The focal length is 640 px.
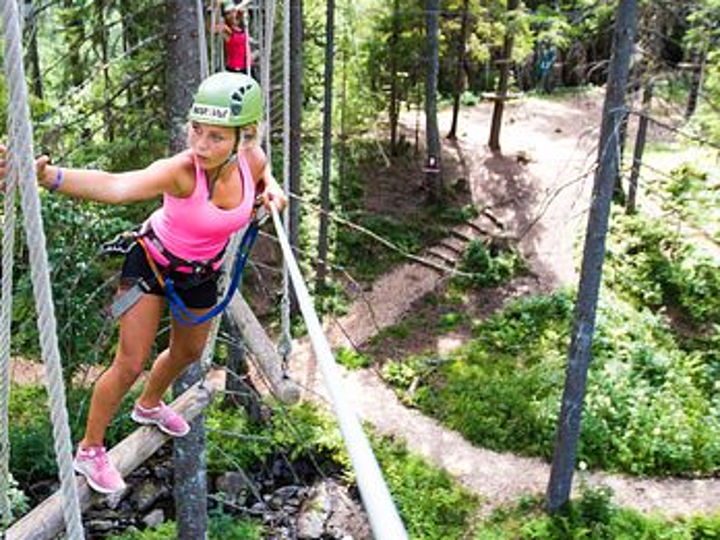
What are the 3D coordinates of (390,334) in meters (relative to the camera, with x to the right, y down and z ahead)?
(0.48, 1.27, 13.70)

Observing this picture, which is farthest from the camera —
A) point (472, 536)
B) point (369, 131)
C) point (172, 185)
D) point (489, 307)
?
point (369, 131)

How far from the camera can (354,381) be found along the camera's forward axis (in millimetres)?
12074

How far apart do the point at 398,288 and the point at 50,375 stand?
43.7ft

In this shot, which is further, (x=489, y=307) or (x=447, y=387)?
(x=489, y=307)

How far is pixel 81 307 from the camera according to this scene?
821 cm

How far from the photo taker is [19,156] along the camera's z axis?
1.82 meters

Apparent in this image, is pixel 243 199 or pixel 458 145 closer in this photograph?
pixel 243 199

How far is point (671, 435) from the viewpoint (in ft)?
35.0

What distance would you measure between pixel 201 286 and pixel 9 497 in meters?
1.34

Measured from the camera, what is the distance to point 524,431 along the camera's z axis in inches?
430

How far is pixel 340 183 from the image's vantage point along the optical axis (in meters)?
17.3

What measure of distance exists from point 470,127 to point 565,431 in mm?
13651

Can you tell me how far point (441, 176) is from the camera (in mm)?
17825

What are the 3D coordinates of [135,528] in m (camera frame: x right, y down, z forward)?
(-2.99, 3.39, 8.32)

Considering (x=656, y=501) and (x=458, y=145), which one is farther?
(x=458, y=145)

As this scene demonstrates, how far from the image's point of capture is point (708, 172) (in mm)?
16856

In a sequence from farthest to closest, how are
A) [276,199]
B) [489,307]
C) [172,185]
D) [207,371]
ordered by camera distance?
[489,307] > [207,371] > [276,199] > [172,185]

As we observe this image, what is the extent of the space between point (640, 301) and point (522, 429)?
4.84 metres

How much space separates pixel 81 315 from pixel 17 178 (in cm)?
697

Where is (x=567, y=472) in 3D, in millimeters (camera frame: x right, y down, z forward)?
(2564, 2589, 9312)

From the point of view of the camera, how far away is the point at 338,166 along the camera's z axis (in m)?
17.7

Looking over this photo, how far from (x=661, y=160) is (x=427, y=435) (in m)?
12.2
